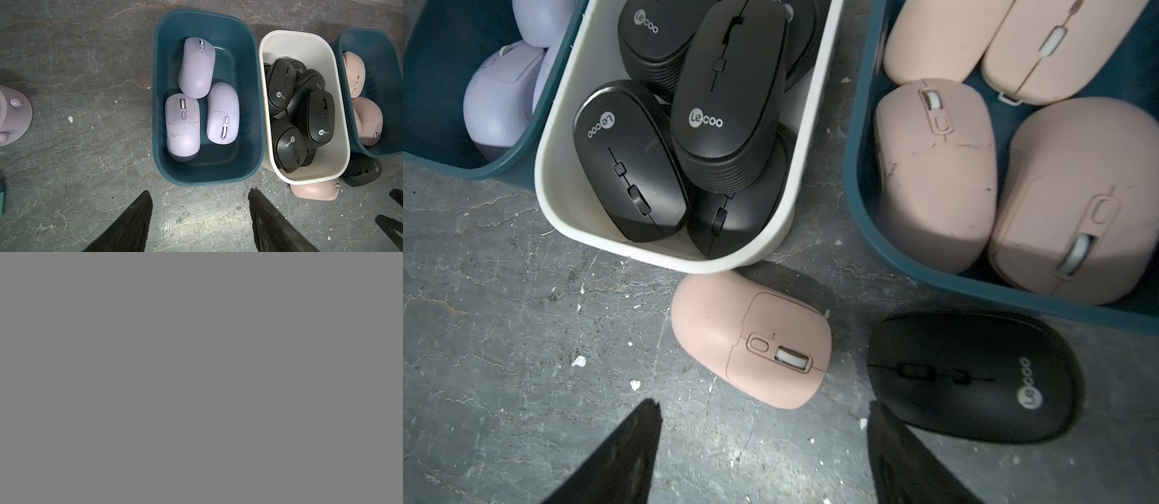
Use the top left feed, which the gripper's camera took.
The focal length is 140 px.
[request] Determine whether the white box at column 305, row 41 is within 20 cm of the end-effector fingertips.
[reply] Nope
